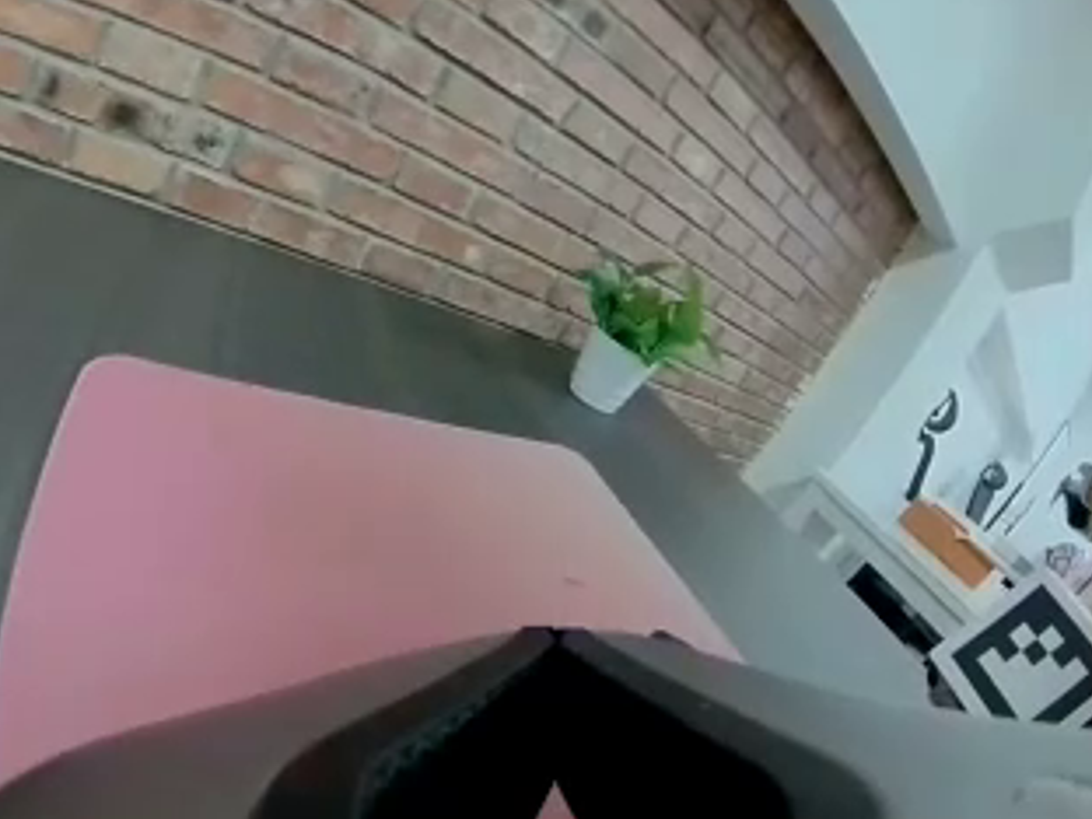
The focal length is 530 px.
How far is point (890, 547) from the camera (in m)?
1.014
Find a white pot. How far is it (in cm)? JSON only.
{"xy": [607, 372], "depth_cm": 69.2}
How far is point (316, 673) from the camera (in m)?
0.202
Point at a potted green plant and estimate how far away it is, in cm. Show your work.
Pixel: (649, 313)
Edges: (592, 335), (707, 342)
Span in pixels = √((707 - 592)² + (342 - 335)²) = 115 px
Physical span ≈ 15.6 cm
Depth = focal length × physical span / span in pixels = 530 × 15.6 / 115 = 71.9 cm
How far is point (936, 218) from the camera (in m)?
1.050
